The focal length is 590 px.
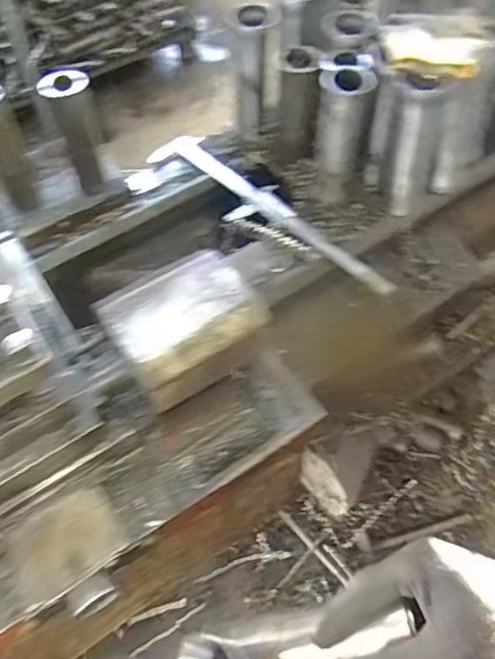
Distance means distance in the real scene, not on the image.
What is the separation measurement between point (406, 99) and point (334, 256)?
197mm

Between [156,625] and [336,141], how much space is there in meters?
1.088

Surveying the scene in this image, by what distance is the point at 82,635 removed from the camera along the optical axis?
664 millimetres

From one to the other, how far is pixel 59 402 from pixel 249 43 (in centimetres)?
51.0

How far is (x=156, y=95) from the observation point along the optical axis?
7.885 ft

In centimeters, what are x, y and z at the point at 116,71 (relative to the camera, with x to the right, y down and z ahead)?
(-51.8, -102.4, 226.8)

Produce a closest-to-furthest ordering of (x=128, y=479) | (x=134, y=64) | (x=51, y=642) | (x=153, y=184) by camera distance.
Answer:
(x=128, y=479) < (x=51, y=642) < (x=153, y=184) < (x=134, y=64)

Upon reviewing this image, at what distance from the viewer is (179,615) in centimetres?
128.9

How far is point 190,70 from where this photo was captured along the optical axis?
2.507 metres

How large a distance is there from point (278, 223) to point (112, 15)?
5.490ft

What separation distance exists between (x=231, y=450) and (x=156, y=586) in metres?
0.256

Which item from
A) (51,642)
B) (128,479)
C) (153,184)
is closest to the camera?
(128,479)

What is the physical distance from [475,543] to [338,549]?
0.311 meters

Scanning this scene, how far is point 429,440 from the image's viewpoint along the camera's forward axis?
142.2 centimetres

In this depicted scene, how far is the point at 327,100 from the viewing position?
66.4 cm

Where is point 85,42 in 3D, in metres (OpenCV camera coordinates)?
(-0.583, -1.036, 2.045)

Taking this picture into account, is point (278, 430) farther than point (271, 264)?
No

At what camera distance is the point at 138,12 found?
2.106 metres

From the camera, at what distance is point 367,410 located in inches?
38.95

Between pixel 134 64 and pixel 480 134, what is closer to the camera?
pixel 480 134

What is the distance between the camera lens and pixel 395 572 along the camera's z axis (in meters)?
0.400

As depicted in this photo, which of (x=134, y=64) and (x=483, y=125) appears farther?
(x=134, y=64)

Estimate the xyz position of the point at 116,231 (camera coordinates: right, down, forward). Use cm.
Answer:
(-18.2, -13.7, 80.9)
